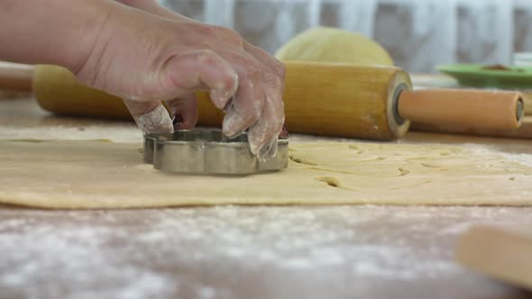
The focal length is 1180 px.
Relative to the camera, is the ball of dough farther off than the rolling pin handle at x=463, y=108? yes
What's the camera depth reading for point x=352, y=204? approximately 722 mm
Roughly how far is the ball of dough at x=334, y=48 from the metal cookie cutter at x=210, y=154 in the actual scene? approximately 644 mm
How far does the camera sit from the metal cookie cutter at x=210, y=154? approximately 773 mm
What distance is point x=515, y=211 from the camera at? approximately 730 mm
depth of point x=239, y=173 approximately 778 mm
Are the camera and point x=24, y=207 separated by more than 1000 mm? no
